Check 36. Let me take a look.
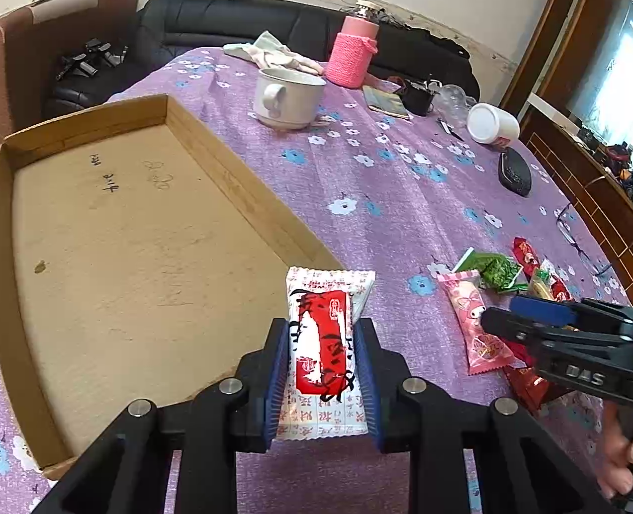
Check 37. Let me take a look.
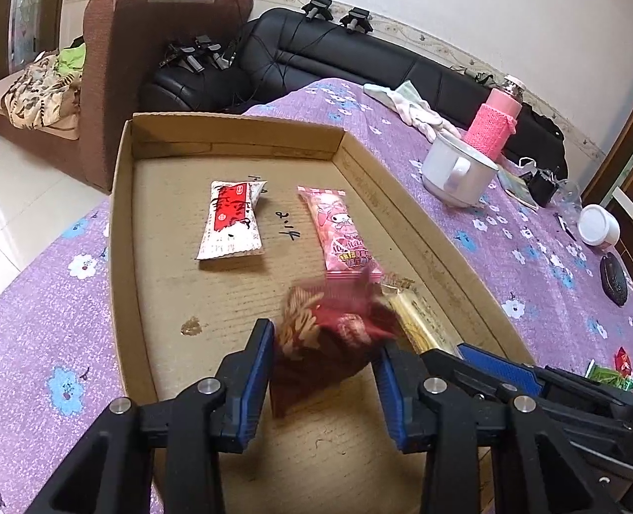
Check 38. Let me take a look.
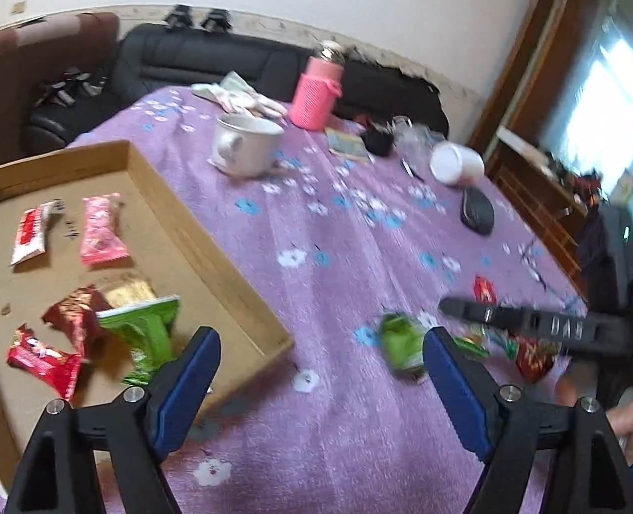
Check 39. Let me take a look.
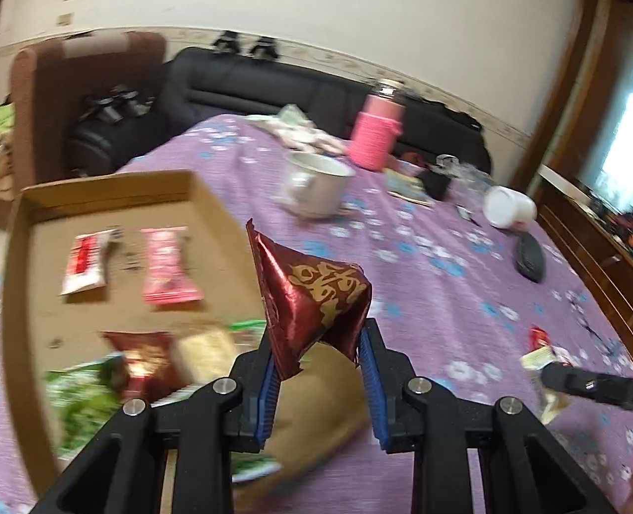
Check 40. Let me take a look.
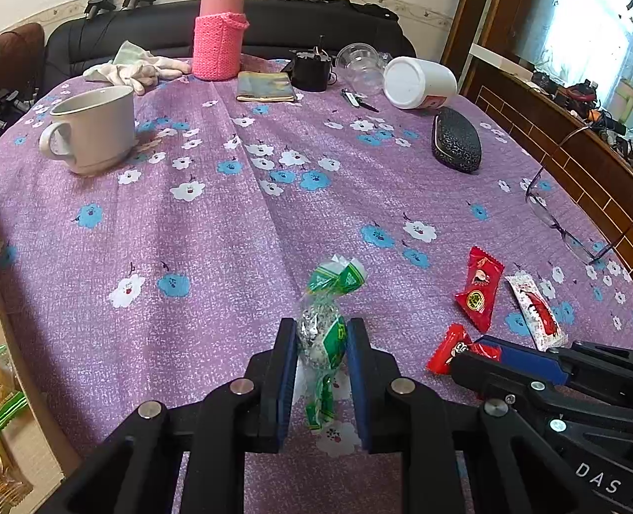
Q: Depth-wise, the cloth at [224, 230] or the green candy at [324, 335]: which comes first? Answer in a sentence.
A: Weighing the cloth at [224, 230] against the green candy at [324, 335] for camera distance, the nearer is the green candy.
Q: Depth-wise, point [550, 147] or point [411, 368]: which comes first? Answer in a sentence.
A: In the depth comparison of point [550, 147] and point [411, 368], the closer one is point [411, 368].
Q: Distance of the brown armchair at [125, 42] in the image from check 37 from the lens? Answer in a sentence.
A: Seen from the camera, the brown armchair at [125, 42] in the image from check 37 lies at a depth of 0.728 metres.
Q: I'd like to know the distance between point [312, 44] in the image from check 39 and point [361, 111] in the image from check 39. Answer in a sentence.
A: The Euclidean distance from point [312, 44] in the image from check 39 to point [361, 111] in the image from check 39 measures 0.503 metres.
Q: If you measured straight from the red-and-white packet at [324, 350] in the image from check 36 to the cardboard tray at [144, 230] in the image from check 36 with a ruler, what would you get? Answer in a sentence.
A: The direct distance between the red-and-white packet at [324, 350] in the image from check 36 and the cardboard tray at [144, 230] in the image from check 36 works out to 0.168 metres.
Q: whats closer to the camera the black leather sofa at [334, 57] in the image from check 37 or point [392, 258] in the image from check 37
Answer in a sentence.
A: Between the black leather sofa at [334, 57] in the image from check 37 and point [392, 258] in the image from check 37, the one closer to the camera is point [392, 258] in the image from check 37.
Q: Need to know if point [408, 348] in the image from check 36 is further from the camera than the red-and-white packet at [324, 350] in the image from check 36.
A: Yes.
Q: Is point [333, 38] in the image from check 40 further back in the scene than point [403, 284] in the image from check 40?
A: Yes.
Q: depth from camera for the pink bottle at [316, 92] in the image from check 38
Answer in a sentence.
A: Relative to the camera, the pink bottle at [316, 92] in the image from check 38 sits at a depth of 0.530 metres.
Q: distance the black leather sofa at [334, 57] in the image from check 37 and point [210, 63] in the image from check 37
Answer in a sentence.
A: As the crow flies, the black leather sofa at [334, 57] in the image from check 37 to point [210, 63] in the image from check 37 is 0.579 metres.
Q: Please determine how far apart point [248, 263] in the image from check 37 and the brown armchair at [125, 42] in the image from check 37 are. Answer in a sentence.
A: The distance from point [248, 263] in the image from check 37 to the brown armchair at [125, 42] in the image from check 37 is 1.144 metres.
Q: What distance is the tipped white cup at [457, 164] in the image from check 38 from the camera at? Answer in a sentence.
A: The tipped white cup at [457, 164] in the image from check 38 sits 0.547 metres from the camera.
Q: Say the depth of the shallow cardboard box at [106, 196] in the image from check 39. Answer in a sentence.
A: Seen from the camera, the shallow cardboard box at [106, 196] in the image from check 39 lies at a depth of 0.261 metres.
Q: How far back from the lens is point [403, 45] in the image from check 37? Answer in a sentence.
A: In camera coordinates, point [403, 45] in the image from check 37 has a depth of 1.295 metres.
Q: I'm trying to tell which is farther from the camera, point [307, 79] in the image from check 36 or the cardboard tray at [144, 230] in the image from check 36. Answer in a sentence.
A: Between point [307, 79] in the image from check 36 and the cardboard tray at [144, 230] in the image from check 36, the one lying at greater depth is point [307, 79] in the image from check 36.
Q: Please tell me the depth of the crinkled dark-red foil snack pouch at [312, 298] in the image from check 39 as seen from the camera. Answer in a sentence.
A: The crinkled dark-red foil snack pouch at [312, 298] in the image from check 39 lies at roughly 0.098 metres from the camera.
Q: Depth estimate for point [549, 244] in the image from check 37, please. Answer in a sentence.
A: The camera depth at point [549, 244] in the image from check 37 is 0.368 metres.
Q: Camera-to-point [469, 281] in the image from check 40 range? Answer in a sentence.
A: Seen from the camera, point [469, 281] in the image from check 40 lies at a depth of 0.206 metres.
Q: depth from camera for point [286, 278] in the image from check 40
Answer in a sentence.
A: Measured from the camera, point [286, 278] in the image from check 40 is 0.184 metres away.
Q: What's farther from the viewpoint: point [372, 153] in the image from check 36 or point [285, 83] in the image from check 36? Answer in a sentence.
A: Seen from the camera, of point [372, 153] in the image from check 36 and point [285, 83] in the image from check 36 the further one is point [372, 153] in the image from check 36.
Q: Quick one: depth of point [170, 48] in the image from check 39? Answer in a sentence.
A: As far as I can tell, point [170, 48] in the image from check 39 is 1.360 metres from the camera.
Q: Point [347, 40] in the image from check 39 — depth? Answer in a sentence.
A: The photo places point [347, 40] in the image from check 39 at a depth of 1.362 metres.
